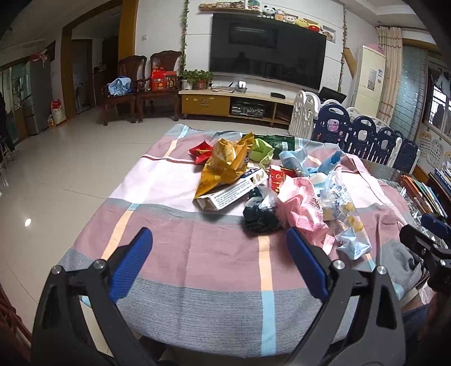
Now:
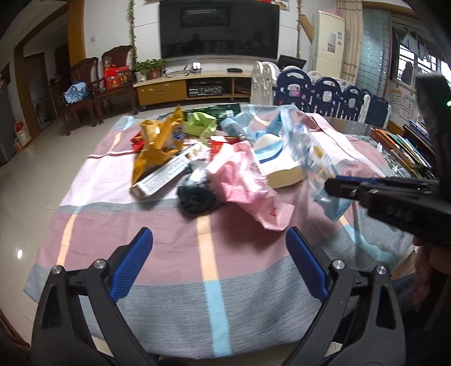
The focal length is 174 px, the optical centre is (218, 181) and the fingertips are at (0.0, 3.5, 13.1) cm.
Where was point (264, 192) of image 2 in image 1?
[322, 224]
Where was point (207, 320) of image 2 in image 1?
[260, 324]
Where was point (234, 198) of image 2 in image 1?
[301, 226]
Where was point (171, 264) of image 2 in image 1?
[234, 273]
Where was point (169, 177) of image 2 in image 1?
[236, 196]
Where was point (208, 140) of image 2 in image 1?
[266, 167]
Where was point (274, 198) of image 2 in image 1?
[327, 229]
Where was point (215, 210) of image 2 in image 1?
[273, 232]
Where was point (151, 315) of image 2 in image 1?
[209, 317]
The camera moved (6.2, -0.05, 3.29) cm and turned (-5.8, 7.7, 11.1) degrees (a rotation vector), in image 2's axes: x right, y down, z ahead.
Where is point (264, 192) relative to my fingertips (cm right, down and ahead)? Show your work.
Match in image 1: (322, 224)
Lens distortion: too large to triangulate
Estimated depth ≈ 16.5 cm
Right of the camera = (x − centre x) × depth / focal length = (264 − 218) × 16.5 / 174 = 4.4 cm
Down from the camera = (y − centre y) × depth / focal length = (192 − 181) × 16.5 / 174 = 1.0 cm
From the fingertips = (right, down, depth) − fingertips = (4.4, 1.0, 16.5) − (0.0, 3.5, 13.1) = (4.4, -2.5, 3.4) cm
Would the fingertips close on that exact spot? no
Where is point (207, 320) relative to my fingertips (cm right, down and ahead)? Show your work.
Match in image 1: (260, 324)
Lens distortion: too large to triangulate
Estimated depth ≈ 12.1 cm
Right of the camera ≈ -1.0 cm
Down from the camera ≈ 12.8 cm
From the fingertips = (right, down, depth) − fingertips = (-1.0, 12.8, 12.1) − (0.0, 3.5, 13.1) = (-1.0, 9.3, -1.0) cm
Would the fingertips close on that exact spot? no
